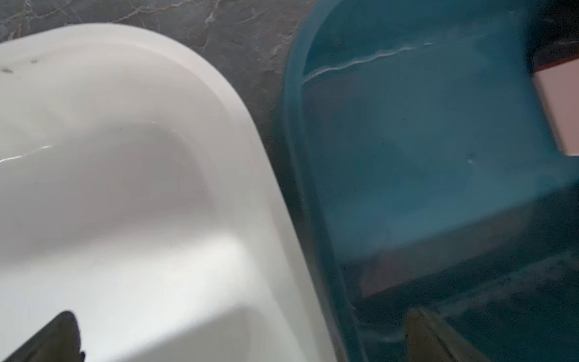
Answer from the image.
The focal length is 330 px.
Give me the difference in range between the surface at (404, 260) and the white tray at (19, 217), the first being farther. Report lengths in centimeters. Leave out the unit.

6.0

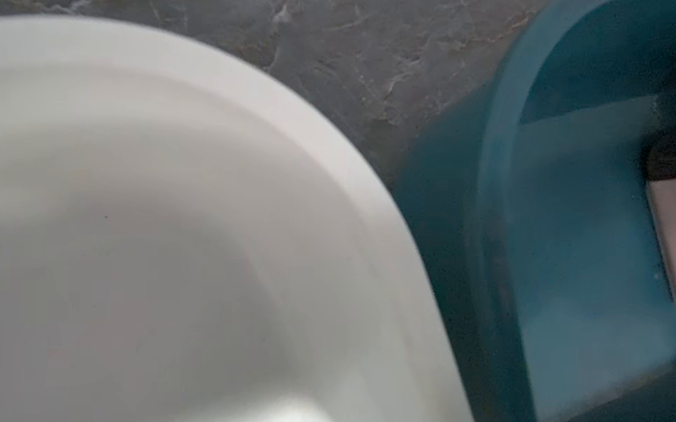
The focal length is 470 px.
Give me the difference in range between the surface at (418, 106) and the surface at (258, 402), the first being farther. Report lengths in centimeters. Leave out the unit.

2.5

